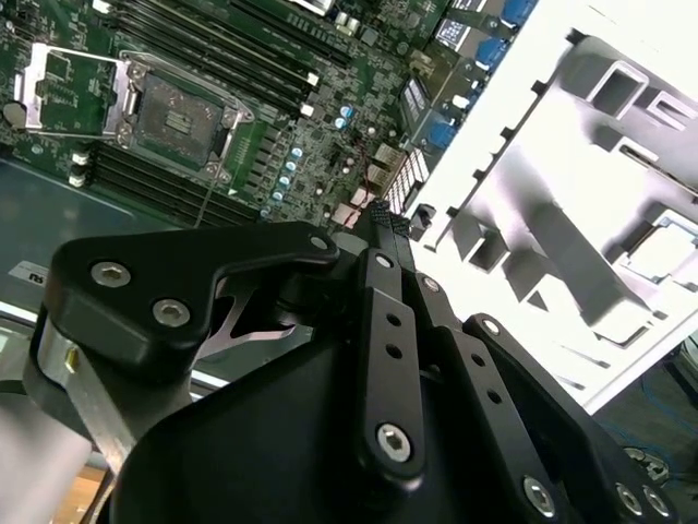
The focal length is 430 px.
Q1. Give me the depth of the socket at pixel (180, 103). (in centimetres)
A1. 32.2 cm

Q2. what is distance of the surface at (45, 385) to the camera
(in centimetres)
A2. 8.1 cm

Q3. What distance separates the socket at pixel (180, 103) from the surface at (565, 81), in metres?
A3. 0.288 m

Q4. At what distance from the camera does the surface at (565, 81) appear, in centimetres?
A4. 31.9 cm

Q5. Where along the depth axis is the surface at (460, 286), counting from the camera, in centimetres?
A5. 43.0 cm

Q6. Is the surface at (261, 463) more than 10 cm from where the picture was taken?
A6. no

